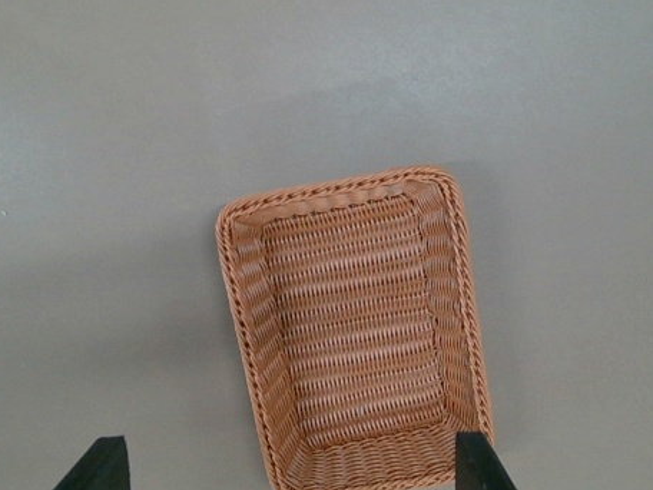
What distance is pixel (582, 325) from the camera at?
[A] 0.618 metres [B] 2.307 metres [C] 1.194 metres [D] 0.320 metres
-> A
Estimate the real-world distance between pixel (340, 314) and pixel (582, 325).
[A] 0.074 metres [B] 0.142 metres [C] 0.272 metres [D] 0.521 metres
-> C
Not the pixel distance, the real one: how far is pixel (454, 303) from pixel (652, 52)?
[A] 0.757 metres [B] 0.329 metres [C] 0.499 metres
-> B
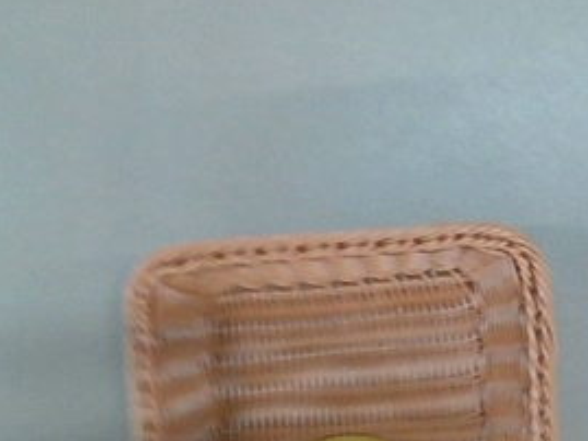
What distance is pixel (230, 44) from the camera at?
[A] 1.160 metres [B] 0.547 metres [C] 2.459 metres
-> B
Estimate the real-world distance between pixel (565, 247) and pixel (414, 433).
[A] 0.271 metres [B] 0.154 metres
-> B
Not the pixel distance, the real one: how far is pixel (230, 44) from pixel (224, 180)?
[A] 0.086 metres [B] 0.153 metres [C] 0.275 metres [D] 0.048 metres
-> A
